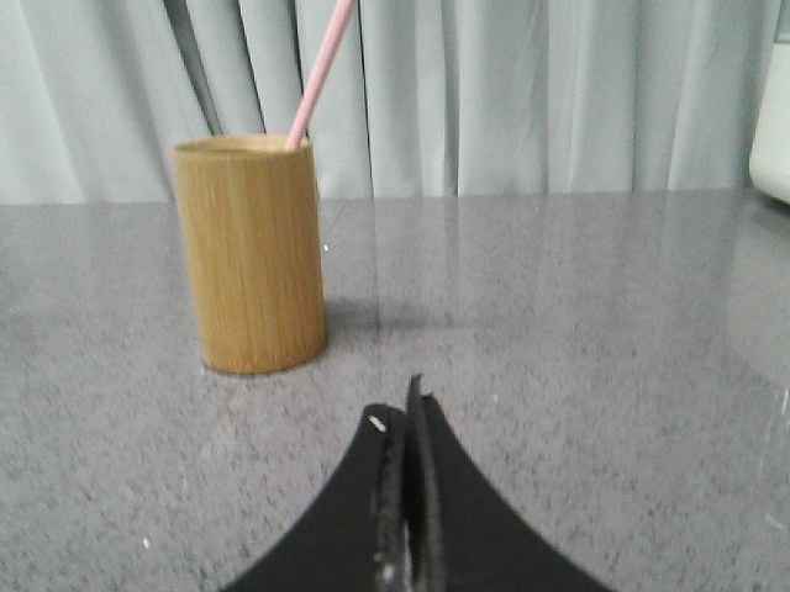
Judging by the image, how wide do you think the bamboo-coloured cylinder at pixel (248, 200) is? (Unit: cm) 7.6 cm
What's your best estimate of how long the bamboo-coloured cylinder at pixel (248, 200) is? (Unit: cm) 15.2 cm
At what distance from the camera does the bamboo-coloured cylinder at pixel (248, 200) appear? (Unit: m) 0.330 m
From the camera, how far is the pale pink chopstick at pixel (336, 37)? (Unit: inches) 12.3 in
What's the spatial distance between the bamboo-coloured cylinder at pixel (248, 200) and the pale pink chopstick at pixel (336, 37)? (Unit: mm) 96 mm
